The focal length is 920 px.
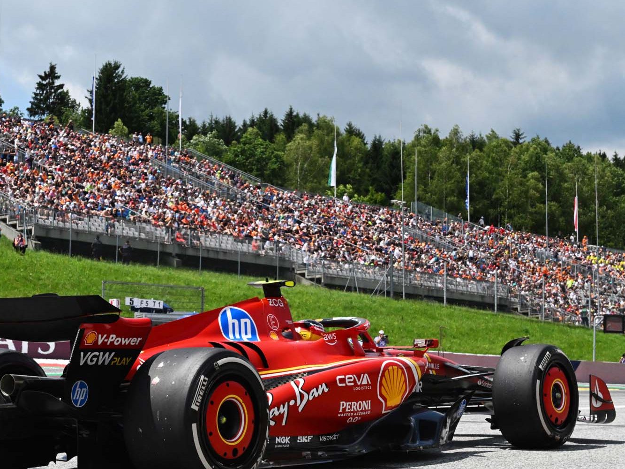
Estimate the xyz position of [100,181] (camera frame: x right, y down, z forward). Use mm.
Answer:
(-9239, -2316, 39839)

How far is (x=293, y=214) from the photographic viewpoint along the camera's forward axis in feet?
150

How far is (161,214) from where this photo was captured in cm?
3840

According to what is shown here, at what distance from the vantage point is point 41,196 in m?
35.9

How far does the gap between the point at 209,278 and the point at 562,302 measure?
2079 centimetres

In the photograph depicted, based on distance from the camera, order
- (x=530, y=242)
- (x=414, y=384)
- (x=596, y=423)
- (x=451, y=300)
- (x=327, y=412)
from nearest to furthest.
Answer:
1. (x=327, y=412)
2. (x=414, y=384)
3. (x=596, y=423)
4. (x=451, y=300)
5. (x=530, y=242)

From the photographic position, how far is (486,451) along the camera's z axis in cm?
910

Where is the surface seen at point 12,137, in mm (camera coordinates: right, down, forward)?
(-14025, -4535, 42706)

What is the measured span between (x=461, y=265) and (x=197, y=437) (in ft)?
142

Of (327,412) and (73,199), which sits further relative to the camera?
(73,199)

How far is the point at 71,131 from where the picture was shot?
47553mm

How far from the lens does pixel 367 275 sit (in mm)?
40729

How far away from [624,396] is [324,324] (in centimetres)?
1817

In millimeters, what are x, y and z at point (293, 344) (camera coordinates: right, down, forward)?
(-160, 906, 7644)

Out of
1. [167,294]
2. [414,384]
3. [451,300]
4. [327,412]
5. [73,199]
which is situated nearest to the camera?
[327,412]

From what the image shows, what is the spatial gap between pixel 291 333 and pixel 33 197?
29991 mm

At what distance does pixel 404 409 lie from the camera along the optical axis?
8433mm

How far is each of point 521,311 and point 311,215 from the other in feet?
37.3

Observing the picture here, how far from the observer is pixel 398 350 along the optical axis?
32.3 feet

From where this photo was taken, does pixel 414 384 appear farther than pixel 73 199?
No

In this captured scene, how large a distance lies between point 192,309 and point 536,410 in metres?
20.2

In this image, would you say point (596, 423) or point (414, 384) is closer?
point (414, 384)

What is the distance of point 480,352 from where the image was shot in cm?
3589
